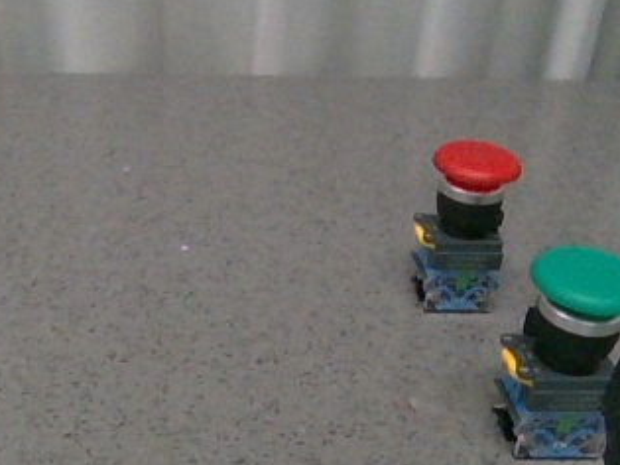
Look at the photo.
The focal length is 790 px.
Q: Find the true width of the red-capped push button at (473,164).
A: around 3.6cm
